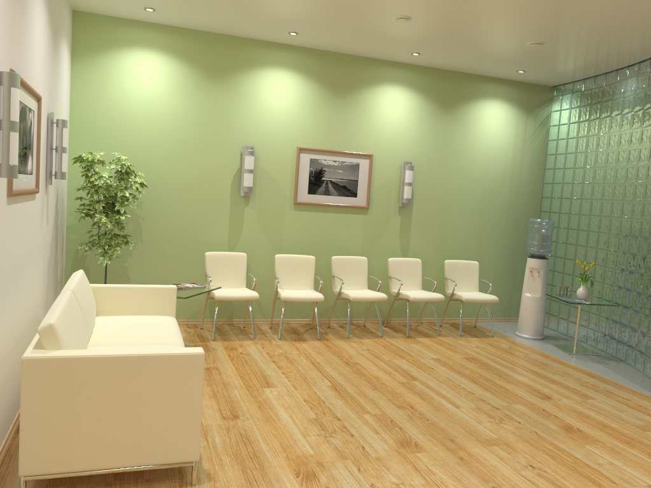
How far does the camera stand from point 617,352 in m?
6.42

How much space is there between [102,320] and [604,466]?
3.73 meters

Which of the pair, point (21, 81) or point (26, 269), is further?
point (26, 269)

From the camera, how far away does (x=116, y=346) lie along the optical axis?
3.78 meters

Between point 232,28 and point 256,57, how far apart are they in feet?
1.55

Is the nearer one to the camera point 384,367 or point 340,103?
point 384,367

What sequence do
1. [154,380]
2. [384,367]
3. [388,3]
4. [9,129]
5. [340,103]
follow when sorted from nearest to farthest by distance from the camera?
[9,129] → [154,380] → [388,3] → [384,367] → [340,103]

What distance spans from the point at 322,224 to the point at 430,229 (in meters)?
1.51

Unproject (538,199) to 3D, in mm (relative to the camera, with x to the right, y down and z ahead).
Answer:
(3036, -629, 8024)

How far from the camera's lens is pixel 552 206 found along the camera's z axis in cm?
781

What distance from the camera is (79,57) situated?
19.5 ft

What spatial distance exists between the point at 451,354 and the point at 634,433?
211cm

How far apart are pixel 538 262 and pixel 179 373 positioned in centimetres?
534

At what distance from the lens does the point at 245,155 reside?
649 centimetres

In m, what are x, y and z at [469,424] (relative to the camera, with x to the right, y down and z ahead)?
(1.07, 1.34, 4.19)

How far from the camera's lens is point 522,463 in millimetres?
3598

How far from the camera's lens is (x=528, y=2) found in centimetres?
474

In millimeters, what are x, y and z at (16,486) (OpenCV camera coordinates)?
(-1605, 1258, 2925)

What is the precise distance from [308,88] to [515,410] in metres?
4.27

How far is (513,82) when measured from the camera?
25.2 feet

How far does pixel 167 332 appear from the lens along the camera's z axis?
13.8 feet

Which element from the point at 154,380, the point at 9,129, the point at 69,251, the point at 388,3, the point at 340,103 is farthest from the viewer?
the point at 340,103

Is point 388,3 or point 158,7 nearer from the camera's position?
point 388,3
